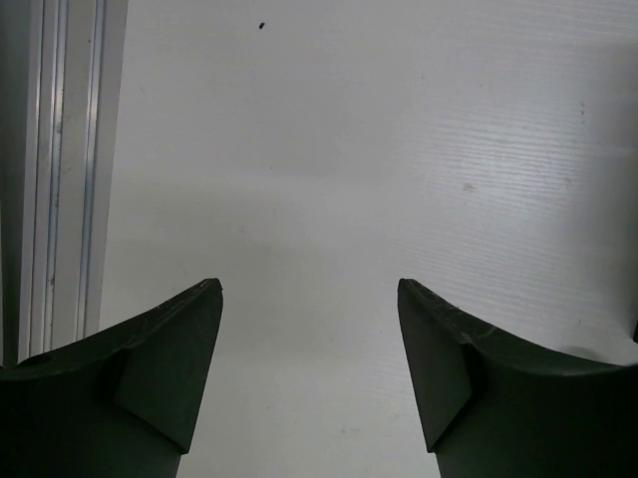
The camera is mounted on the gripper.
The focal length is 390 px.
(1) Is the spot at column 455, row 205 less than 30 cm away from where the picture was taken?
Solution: yes
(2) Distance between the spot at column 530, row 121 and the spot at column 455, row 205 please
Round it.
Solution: approx. 7 cm
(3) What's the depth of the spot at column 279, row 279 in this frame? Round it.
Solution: approx. 28 cm
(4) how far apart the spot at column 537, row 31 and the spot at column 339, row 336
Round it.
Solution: approx. 23 cm
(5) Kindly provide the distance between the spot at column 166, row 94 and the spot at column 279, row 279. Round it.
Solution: approx. 15 cm
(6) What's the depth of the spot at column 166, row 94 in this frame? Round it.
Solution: approx. 27 cm
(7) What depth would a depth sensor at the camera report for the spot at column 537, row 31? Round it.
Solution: approx. 24 cm
